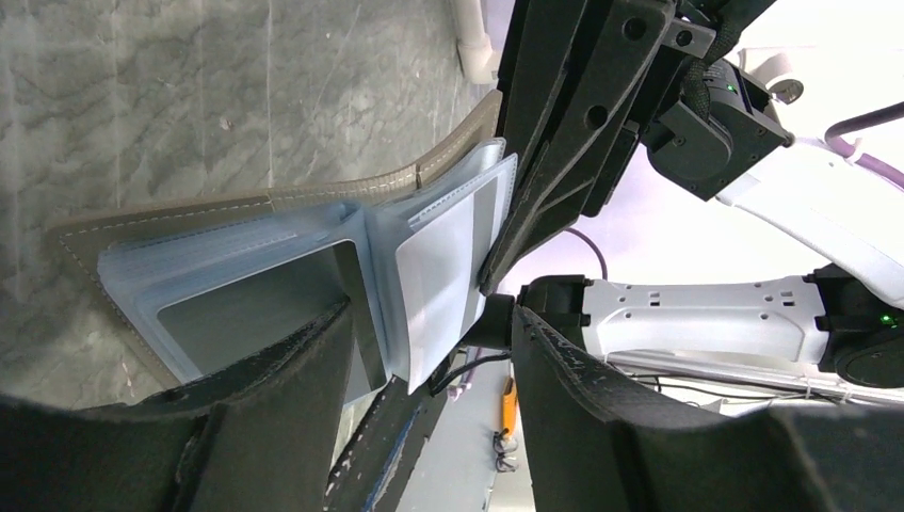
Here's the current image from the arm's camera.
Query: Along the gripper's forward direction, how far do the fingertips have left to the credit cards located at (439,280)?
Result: 1.3 centimeters along the approach axis.
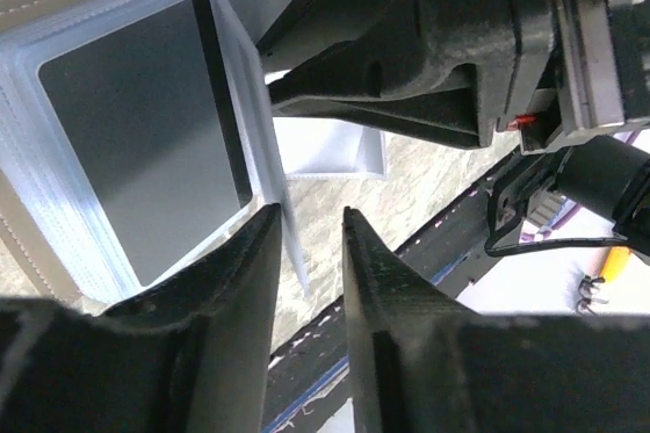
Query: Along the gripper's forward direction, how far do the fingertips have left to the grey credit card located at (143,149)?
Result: 1.4 centimeters along the approach axis.
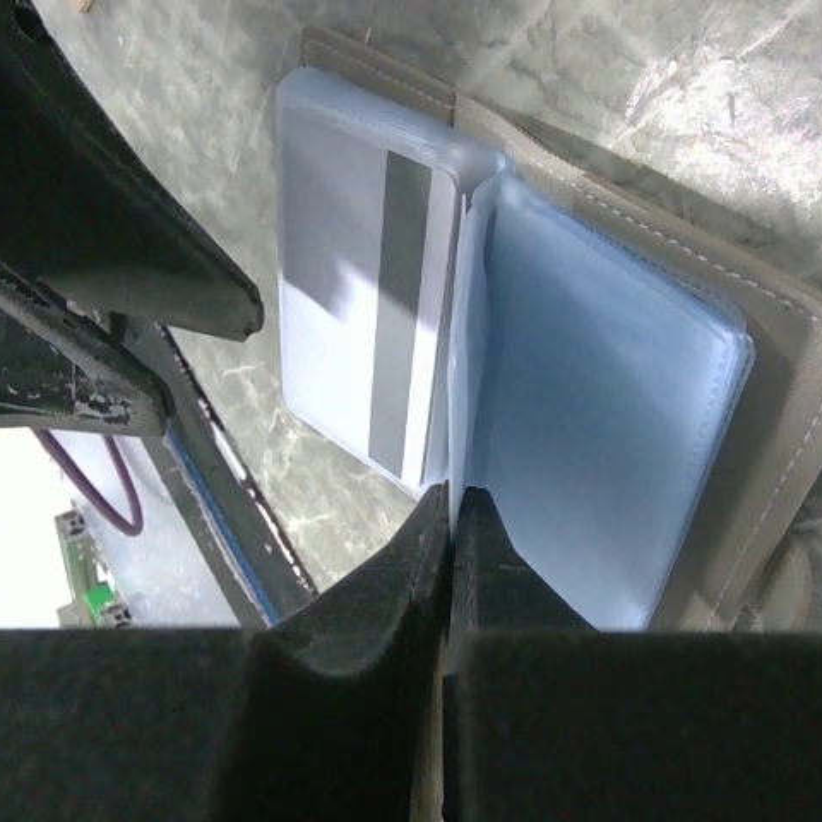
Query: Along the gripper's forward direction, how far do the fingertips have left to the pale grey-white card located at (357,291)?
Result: 5.7 centimeters along the approach axis.
